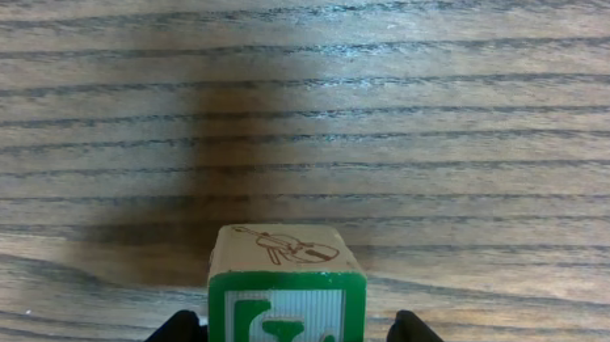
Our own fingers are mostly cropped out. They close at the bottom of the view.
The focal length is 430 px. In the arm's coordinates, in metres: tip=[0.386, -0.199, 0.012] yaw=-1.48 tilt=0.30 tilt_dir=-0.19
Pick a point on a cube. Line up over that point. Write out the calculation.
Cube: pixel (287, 283)
Where the gripper would land: (280, 334)
Error right in the picture ≈ 0.000 m
Error up in the picture ≈ 0.018 m
Picture right, in the arm's axes = (cos(yaw), sin(yaw)) = (cos(-1.48), sin(-1.48)) = (0.091, -0.996)
Picture up, in the arm's axes = (-sin(yaw), cos(yaw)) = (0.996, 0.091)
Move = error right × picture right + error up × picture up = 0.000 × (0.091, -0.996) + 0.018 × (0.996, 0.091) = (0.018, 0.002) m
Target = tip + move = (0.386, -0.199) + (0.018, 0.002) = (0.404, -0.197) m
Length of the move = √(0.018² + 0.002²) = 0.018 m
Already lined up (within 0.02 m)? 0.018 < 0.02, so yes
